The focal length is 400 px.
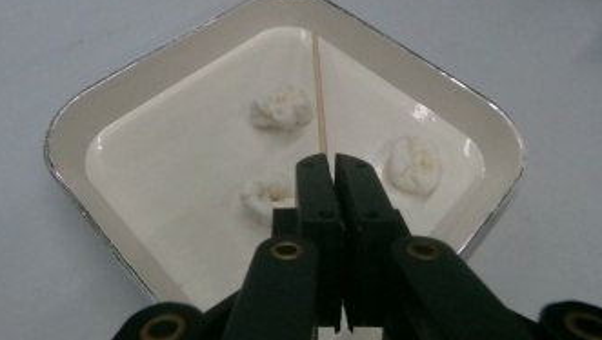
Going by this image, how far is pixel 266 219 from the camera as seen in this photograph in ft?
0.47

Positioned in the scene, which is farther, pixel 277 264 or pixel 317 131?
pixel 317 131

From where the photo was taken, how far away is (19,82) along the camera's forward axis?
185 millimetres

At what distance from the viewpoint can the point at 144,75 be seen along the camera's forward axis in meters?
0.17

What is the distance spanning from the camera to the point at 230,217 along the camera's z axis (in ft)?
0.50

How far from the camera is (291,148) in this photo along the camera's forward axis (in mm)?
172

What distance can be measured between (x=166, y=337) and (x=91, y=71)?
0.579ft

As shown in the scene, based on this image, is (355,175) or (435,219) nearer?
(355,175)

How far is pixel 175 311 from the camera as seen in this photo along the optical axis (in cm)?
6.0

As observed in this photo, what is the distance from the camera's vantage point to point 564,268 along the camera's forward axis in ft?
0.50

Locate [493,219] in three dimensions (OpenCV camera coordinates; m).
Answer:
(0.078, 0.020, 0.163)

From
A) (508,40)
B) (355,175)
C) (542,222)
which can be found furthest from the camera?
(508,40)

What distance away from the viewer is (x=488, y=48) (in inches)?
8.64

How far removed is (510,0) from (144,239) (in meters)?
0.25

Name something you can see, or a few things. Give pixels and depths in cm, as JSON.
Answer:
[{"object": "thin stick", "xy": [321, 91], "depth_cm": 19.1}, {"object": "tray", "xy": [75, 119], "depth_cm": 15.8}]

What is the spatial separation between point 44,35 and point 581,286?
273 millimetres

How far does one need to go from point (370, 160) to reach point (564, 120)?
0.10 metres

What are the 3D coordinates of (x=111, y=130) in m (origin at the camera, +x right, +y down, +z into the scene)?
(-0.084, -0.018, 0.171)
